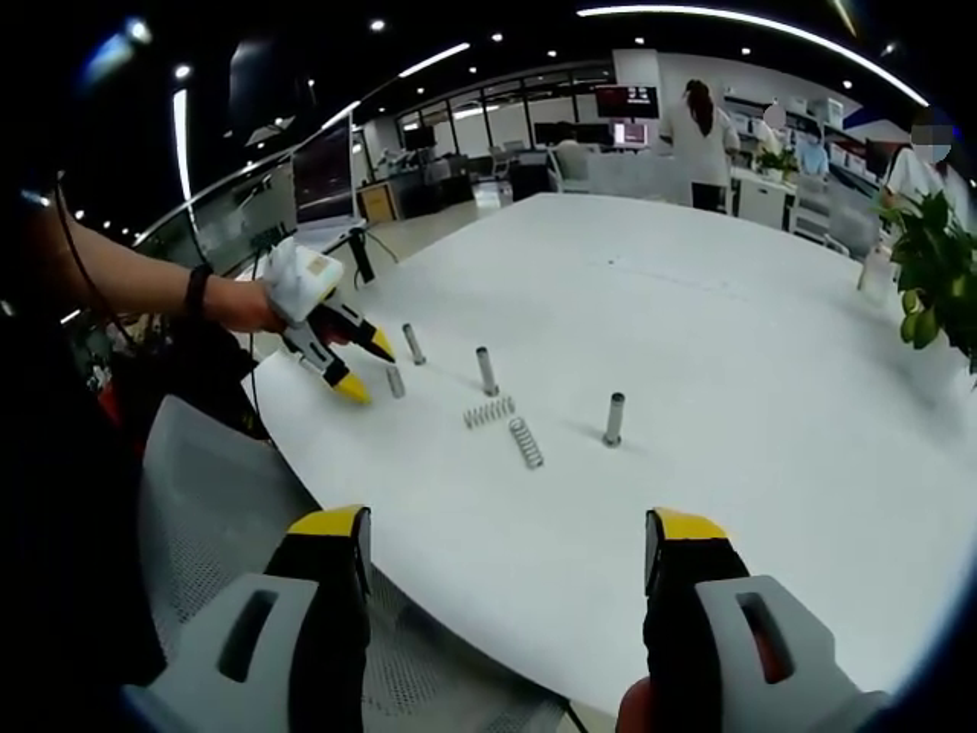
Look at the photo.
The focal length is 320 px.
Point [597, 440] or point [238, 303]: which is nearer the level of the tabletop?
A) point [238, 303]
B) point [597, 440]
B
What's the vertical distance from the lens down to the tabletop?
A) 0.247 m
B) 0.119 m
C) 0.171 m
A
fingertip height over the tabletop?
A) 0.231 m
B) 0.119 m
B
